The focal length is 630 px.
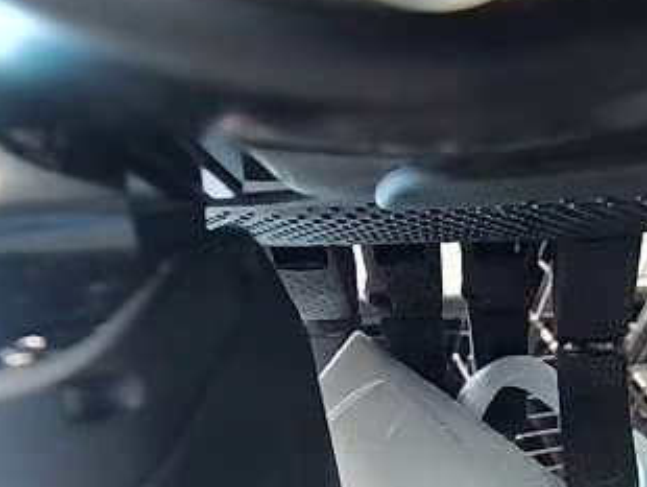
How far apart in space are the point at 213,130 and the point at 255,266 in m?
0.014

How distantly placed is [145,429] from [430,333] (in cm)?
10.2

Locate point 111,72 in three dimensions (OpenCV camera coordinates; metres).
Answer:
(-0.015, -0.012, 0.053)

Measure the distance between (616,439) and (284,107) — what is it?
10.1 centimetres

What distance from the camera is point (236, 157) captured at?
0.201 ft

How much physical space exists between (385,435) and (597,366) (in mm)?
49

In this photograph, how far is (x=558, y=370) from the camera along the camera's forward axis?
0.129 metres

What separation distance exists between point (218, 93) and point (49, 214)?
0.054ft

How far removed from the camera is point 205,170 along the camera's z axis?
0.208ft

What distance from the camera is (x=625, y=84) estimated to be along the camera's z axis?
0.049m

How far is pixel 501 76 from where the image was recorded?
0.050 meters

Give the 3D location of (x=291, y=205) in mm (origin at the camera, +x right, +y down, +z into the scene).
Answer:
(-4, -4, 80)

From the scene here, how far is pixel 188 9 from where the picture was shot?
0.049 metres

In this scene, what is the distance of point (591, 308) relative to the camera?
12.4 cm

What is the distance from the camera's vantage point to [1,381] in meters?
0.050

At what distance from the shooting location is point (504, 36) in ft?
0.158

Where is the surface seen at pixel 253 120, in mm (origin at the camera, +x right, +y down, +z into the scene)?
(-5, -10, 55)

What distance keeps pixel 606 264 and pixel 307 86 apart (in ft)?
0.288
